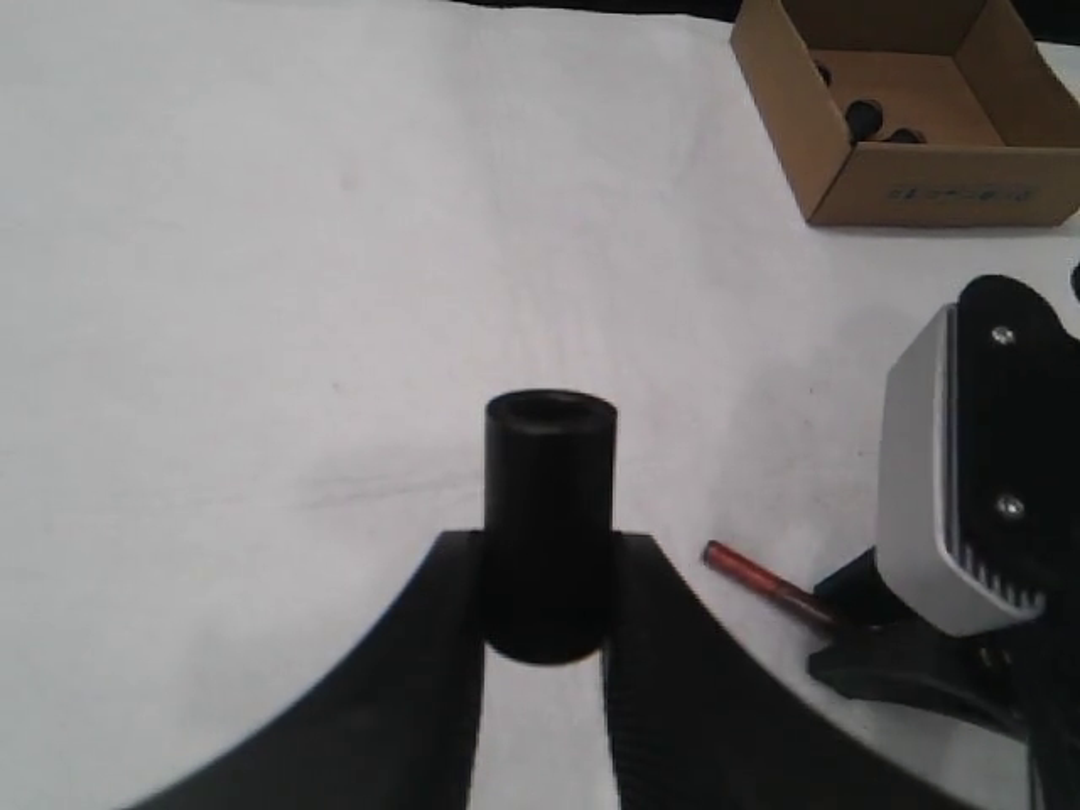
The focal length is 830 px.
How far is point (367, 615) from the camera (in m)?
0.27
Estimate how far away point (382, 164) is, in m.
0.38
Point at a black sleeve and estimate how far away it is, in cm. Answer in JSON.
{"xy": [550, 508], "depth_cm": 10.9}
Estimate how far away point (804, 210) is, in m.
0.41
